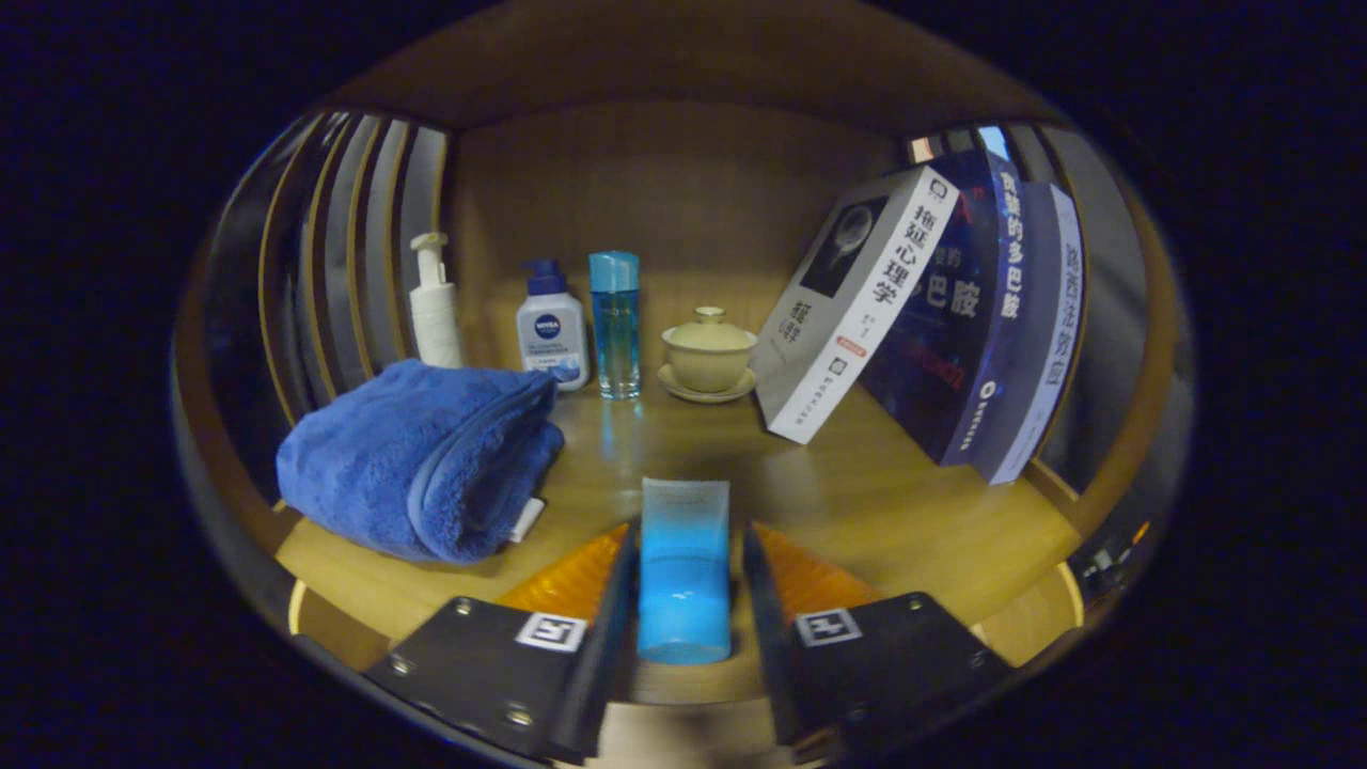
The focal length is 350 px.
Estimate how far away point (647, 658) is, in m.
0.082
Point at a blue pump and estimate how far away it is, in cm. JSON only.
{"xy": [552, 331], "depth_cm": 28.7}
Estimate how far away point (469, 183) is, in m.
0.256
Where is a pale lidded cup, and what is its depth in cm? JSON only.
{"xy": [707, 352], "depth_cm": 26.8}
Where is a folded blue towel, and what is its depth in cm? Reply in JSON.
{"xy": [422, 458], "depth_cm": 11.0}
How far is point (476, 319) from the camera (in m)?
0.336
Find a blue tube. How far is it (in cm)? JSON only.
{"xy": [684, 571], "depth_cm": 10.5}
